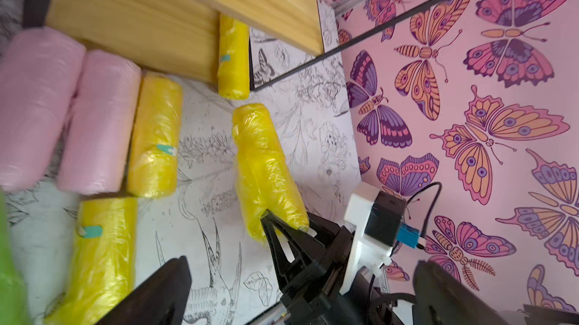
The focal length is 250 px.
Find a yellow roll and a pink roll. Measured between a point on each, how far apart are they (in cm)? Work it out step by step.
Yellow roll: at (158, 112), depth ≈ 29.7 cm
Pink roll: at (93, 164), depth ≈ 24.4 cm
Offset in the image plane ≈ 6.3 cm
Depth offset = 29.7 − 24.4 = 5.3 cm
Total distance = √(offset in the image plane² + depth offset²) = √(6.3² + 5.3²) = 8.2 cm
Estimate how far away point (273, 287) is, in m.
0.430
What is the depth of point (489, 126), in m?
0.601
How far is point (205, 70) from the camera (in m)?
0.399
